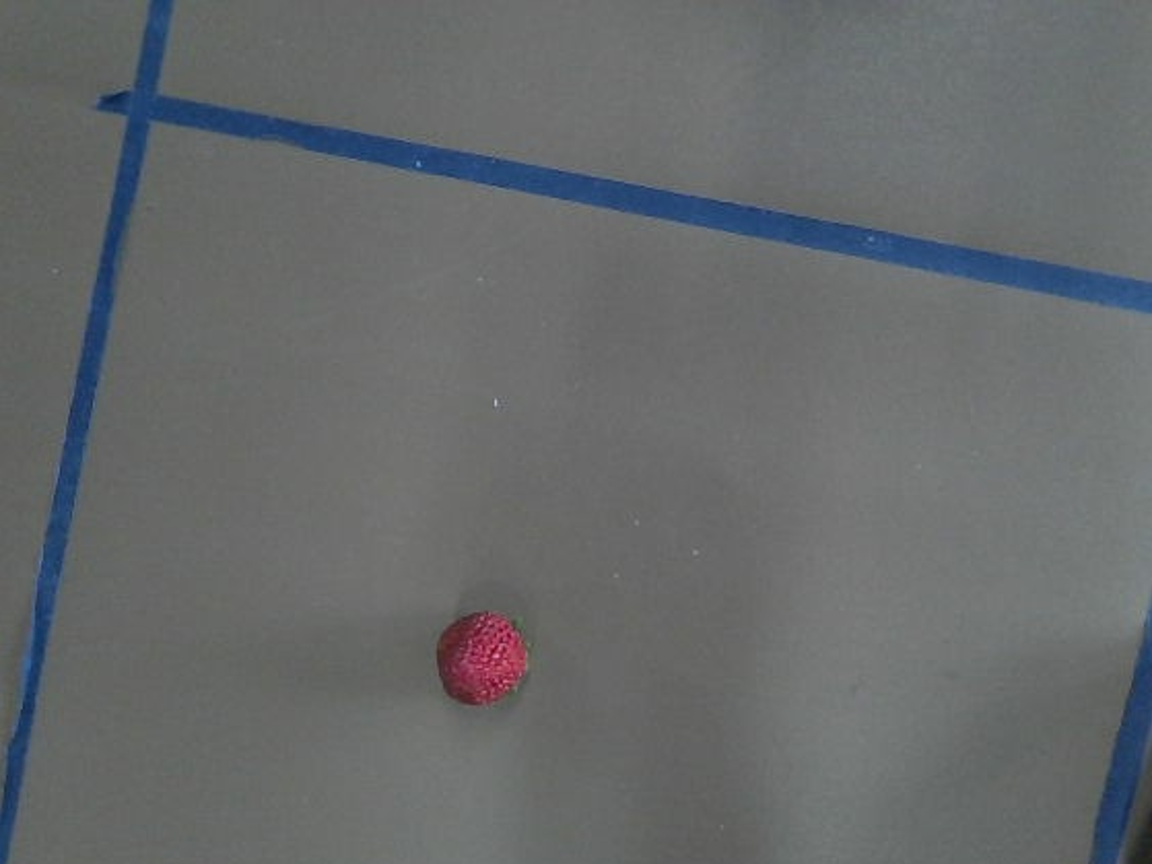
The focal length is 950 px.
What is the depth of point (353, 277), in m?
0.35
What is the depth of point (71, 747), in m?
0.37
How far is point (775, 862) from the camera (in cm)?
33.5
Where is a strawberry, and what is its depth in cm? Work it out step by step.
Location: (481, 648)
Edge pixels: (482, 613), (482, 704)
Size in pixels = 704 − 613 = 91 px
Physical size ≈ 3.1 cm
Distance = focal length × physical size ÷ size in pixels = 950 × 3.1 ÷ 91 = 32.4 cm
